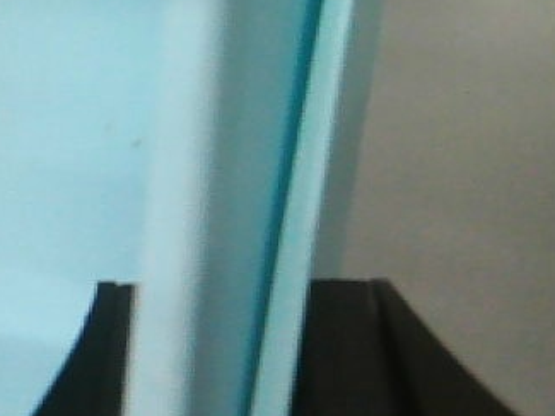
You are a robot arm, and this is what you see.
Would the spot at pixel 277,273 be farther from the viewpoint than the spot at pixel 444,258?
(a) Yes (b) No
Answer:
(b)
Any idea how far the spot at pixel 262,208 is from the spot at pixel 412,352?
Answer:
23 mm
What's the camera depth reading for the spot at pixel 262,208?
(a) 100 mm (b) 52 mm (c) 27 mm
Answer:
(a)
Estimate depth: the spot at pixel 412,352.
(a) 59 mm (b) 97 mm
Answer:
(b)
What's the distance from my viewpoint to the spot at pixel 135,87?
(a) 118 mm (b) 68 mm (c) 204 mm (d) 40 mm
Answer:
(c)
